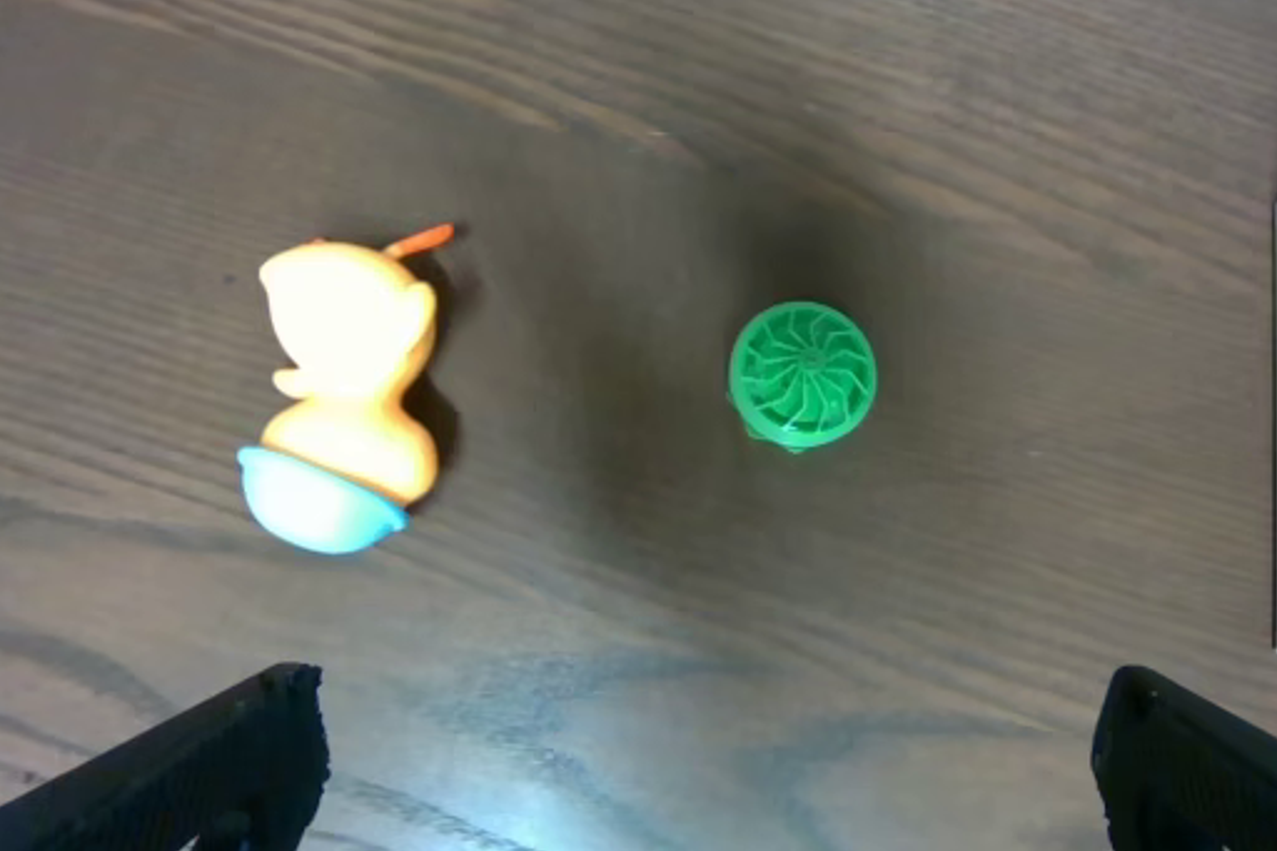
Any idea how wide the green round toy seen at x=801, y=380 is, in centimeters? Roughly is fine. 5 centimeters
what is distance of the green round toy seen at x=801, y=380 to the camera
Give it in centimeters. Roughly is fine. 28 centimeters
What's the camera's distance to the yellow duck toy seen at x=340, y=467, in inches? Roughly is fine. 10 inches
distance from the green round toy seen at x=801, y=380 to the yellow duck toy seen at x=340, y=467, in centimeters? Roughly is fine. 15 centimeters
